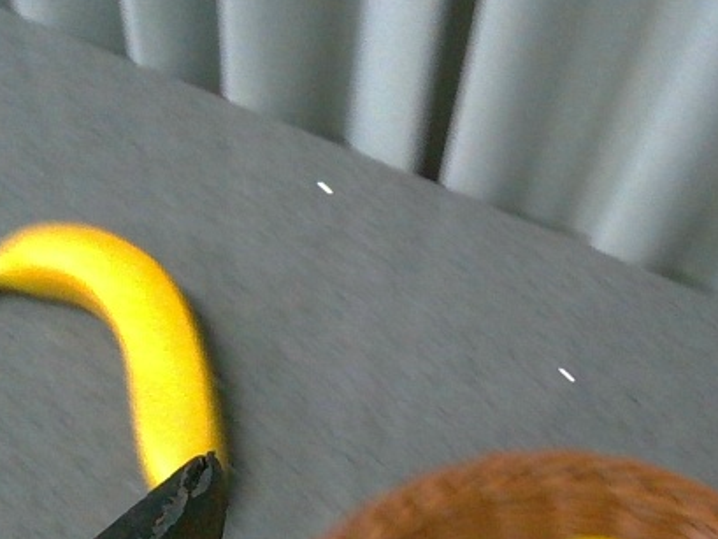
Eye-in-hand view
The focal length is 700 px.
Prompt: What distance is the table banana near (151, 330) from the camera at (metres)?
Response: 0.325 m.

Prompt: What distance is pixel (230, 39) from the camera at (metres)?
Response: 0.501 m.

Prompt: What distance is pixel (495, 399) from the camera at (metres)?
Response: 0.358 m.

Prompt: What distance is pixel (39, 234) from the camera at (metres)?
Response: 0.368 m.

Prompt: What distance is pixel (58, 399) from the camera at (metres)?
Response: 0.336 m.

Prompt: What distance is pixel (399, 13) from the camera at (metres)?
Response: 0.431 m.

